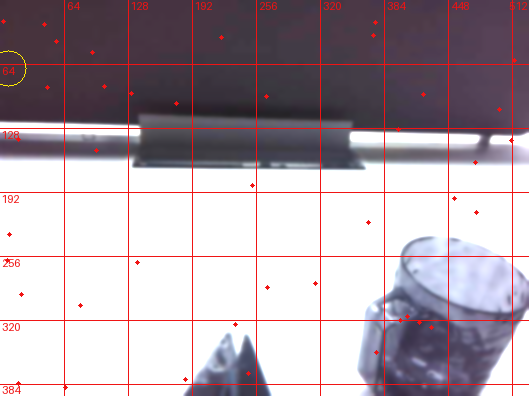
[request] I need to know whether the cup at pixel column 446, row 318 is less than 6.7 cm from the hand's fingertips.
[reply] No
